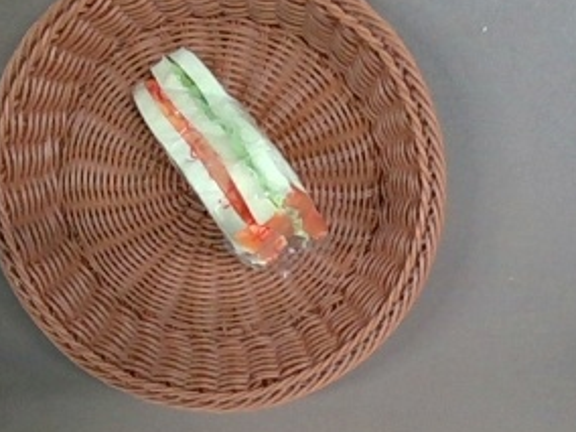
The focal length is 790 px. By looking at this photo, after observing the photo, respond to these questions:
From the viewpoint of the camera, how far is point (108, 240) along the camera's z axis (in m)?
0.547

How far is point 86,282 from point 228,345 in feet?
0.356

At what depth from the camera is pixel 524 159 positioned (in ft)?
1.783

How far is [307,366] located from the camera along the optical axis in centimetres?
51.9

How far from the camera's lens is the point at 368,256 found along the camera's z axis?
538mm

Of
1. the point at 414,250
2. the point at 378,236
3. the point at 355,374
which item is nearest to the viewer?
the point at 414,250

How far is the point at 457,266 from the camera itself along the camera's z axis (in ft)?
1.826

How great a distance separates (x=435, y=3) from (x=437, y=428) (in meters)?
0.301

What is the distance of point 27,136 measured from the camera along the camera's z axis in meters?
0.519

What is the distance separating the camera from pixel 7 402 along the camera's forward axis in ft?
1.924

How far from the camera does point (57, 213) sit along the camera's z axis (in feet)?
1.786

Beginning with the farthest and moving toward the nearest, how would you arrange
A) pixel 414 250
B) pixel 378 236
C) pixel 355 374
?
1. pixel 355 374
2. pixel 378 236
3. pixel 414 250

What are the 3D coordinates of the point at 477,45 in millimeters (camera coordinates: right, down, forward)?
(124, -110, 533)

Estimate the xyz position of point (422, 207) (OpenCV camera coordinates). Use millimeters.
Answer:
(83, -4, 490)

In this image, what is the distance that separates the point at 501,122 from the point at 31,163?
1.034 feet

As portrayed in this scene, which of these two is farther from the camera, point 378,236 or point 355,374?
point 355,374

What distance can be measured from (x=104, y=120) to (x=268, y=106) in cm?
11.1

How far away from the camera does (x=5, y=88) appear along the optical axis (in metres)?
0.494

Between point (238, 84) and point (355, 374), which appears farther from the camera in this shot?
point (355, 374)

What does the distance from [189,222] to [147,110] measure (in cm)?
8.6

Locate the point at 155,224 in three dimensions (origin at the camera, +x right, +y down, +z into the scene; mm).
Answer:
(-91, 7, 543)

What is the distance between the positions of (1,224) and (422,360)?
30.7 centimetres
